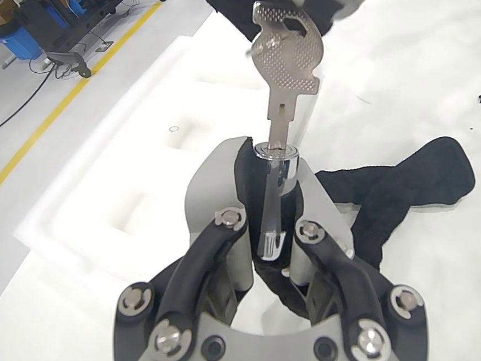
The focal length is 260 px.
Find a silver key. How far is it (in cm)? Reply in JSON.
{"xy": [285, 56], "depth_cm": 9.0}
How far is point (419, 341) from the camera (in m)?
0.063
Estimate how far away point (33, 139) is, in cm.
147.4
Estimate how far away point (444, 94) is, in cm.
28.1
